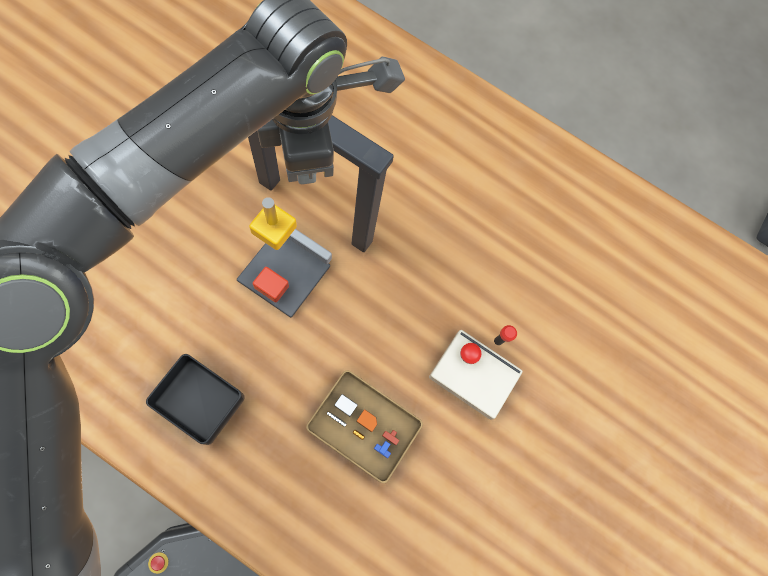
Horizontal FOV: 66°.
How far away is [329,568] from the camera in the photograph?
0.928 m

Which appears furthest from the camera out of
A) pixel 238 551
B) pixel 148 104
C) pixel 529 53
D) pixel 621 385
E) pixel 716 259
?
pixel 529 53

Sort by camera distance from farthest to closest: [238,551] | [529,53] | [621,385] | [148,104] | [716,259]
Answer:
[529,53] > [716,259] > [621,385] > [238,551] > [148,104]

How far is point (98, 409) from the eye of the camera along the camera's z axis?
966 mm

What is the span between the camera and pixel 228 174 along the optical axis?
1106 millimetres

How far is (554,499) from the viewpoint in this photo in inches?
38.96

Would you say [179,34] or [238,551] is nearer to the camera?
[238,551]

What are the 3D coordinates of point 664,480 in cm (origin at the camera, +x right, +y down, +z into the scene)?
(48.2, 33.1, 101.5)

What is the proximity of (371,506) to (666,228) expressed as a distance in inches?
30.22

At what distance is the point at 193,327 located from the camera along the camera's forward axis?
1018 mm

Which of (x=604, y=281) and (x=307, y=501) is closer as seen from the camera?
(x=307, y=501)

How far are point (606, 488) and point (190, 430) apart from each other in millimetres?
702

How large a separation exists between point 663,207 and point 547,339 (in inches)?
14.73

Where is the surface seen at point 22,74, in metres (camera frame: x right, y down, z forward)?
(-0.690, -0.407, 1.128)

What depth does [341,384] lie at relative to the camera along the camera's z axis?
101.0 cm

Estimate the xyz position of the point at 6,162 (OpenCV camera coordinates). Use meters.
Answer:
(-0.686, -0.228, 1.074)

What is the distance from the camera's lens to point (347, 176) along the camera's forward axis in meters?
1.127

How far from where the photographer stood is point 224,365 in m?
1.004

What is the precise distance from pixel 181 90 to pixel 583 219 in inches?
34.96

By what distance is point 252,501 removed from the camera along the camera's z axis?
946mm

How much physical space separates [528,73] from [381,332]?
1.637 m

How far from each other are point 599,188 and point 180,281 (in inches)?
32.13

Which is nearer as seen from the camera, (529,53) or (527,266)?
(527,266)
